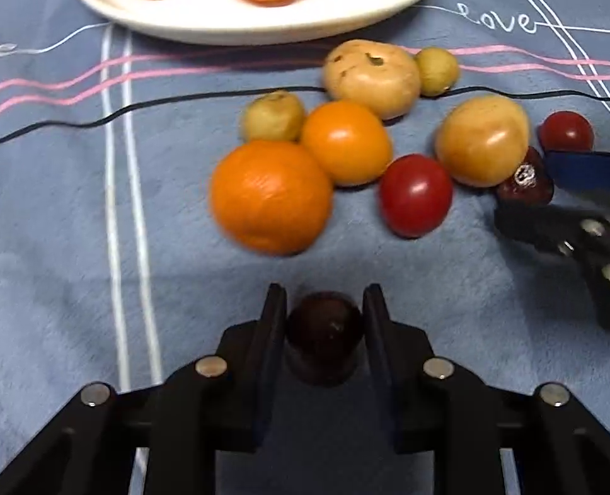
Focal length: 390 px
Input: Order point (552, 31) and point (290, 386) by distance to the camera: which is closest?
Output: point (290, 386)
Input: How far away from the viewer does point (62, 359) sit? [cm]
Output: 13.2
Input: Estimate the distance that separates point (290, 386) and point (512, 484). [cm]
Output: 9.9
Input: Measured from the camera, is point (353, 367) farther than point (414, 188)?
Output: no
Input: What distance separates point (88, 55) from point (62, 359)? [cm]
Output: 16.0
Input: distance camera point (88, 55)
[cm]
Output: 17.4
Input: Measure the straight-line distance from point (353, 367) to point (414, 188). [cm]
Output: 7.0
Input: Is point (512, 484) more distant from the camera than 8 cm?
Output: yes
